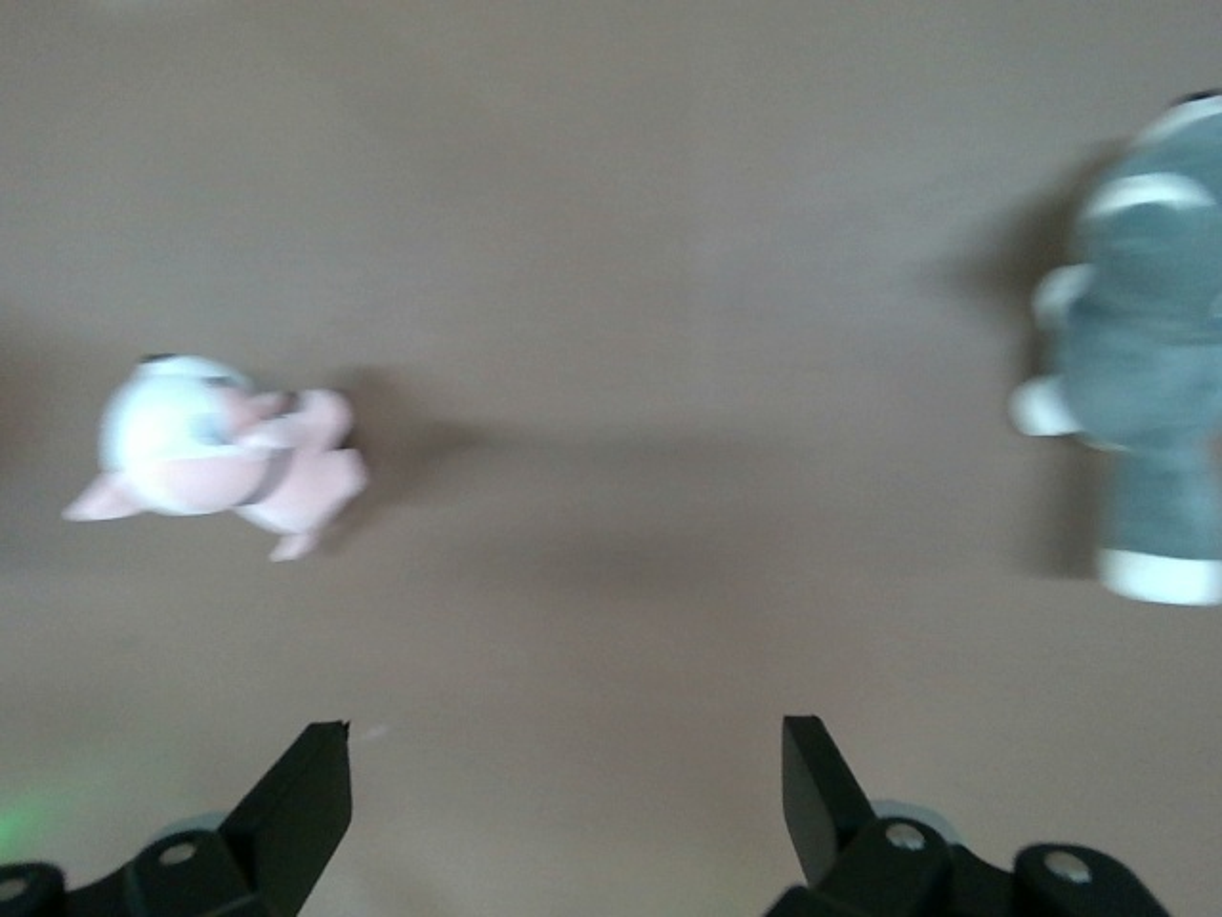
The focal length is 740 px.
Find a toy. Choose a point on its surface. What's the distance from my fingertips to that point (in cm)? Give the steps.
Where the fingertips would meet: pixel (567, 730), depth ≈ 16.4 cm
Toy: pixel (1131, 316), depth ≈ 38.9 cm
Forward = object depth - fingertip depth = 38.9 - 16.4 = 22.5 cm
Right of the fingertips ≈ 28.5 cm
Down from the fingertips ≈ -13.7 cm
Total distance = √(forward² + right² + down²) = √(22.5² + 28.5² + (-13.7)²) = 38.8 cm
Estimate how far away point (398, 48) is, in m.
0.567
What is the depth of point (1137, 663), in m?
0.518
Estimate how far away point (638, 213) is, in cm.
54.5
